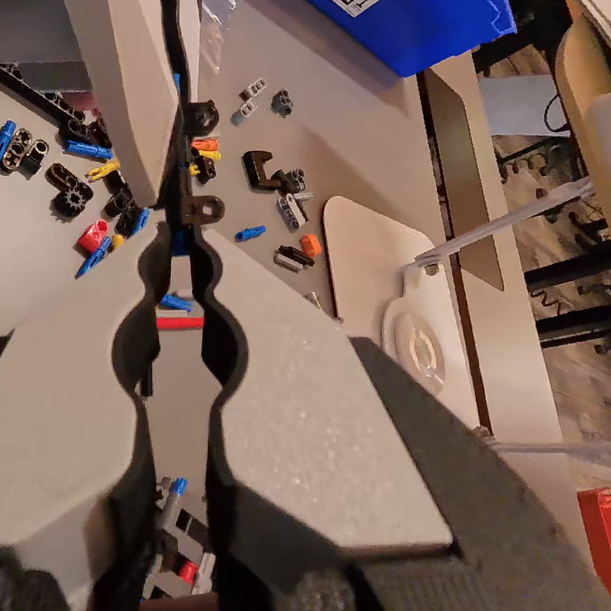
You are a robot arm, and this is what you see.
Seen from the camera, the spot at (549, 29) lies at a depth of 213.1 cm.
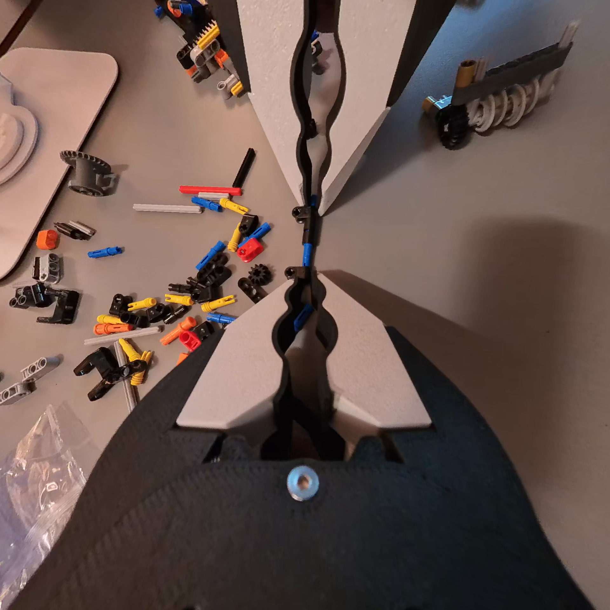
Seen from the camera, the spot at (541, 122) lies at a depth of 14.7 cm.
